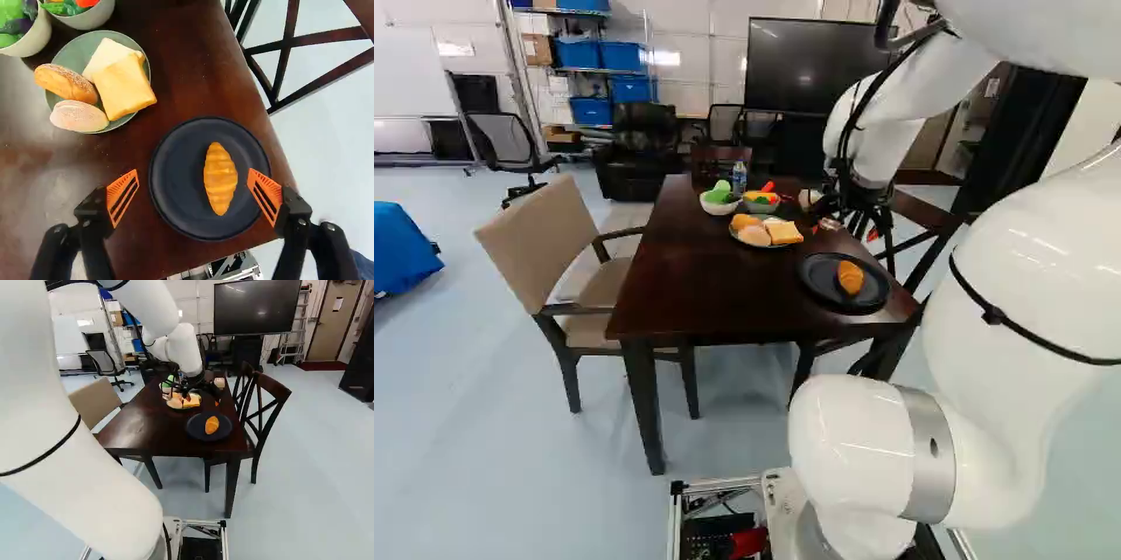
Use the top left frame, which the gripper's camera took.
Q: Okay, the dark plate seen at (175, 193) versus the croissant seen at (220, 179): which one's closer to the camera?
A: the croissant
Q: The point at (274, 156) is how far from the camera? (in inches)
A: 12.3 inches
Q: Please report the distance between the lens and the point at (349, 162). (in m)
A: 1.015 metres
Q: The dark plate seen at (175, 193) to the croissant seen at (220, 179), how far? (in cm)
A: 10.6 centimetres
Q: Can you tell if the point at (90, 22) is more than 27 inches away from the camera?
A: nope
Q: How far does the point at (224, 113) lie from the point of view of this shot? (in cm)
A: 32.7 centimetres
